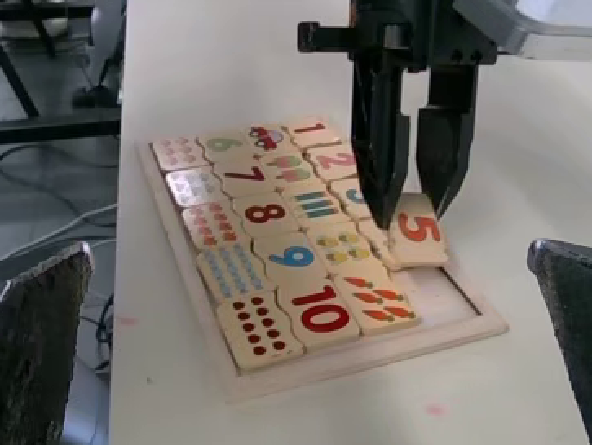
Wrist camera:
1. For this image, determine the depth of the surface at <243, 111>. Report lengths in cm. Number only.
42.5
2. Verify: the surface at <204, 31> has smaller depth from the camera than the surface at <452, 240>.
no
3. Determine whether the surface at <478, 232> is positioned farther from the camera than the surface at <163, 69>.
no
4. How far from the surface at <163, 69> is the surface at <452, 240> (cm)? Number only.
26.4
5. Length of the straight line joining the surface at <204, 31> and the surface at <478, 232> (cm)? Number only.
31.3
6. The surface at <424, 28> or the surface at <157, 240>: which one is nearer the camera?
surface at <424, 28>
